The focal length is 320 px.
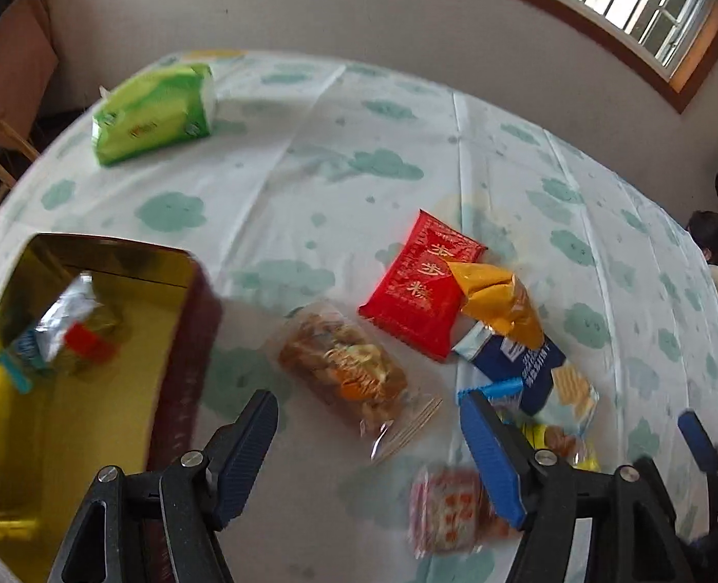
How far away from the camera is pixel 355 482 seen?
5.99 inches

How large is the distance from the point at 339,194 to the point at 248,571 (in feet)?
0.900

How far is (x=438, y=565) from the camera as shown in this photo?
0.130 metres

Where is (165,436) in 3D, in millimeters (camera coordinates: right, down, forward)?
(-91, 65, 115)

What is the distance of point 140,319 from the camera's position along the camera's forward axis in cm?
17.6

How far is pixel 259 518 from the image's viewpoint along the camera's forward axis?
0.438ft

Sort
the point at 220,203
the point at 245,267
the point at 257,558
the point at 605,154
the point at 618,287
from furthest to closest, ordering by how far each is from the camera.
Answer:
the point at 605,154
the point at 618,287
the point at 220,203
the point at 245,267
the point at 257,558

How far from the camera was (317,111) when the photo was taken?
315 mm

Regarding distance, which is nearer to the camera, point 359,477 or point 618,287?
point 359,477

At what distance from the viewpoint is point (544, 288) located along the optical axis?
0.791 ft

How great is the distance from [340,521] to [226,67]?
565 mm

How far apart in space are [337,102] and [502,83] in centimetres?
88.5

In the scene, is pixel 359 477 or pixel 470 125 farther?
pixel 470 125

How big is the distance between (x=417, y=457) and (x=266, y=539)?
101mm

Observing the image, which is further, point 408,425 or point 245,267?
point 245,267

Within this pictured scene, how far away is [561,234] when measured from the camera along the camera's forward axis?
11.16 inches

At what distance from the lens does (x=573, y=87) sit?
2.432ft

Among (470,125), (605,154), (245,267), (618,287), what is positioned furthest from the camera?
(605,154)

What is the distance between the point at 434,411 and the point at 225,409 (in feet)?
0.406

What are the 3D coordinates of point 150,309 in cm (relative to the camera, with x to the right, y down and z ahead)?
(-14.1, 0.9, 18.1)

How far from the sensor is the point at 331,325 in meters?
0.177

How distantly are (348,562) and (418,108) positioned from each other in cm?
45.6

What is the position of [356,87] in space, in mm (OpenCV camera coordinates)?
(-6, -274, 361)
